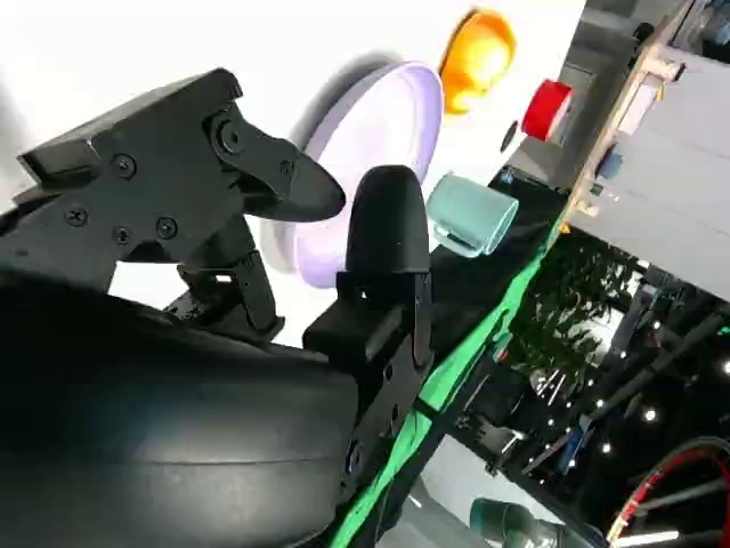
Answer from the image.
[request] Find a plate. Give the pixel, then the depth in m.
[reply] (376, 136), 0.36 meters
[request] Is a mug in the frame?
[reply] Yes
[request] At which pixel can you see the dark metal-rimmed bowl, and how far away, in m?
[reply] Not in the image
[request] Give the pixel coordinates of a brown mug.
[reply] Not found
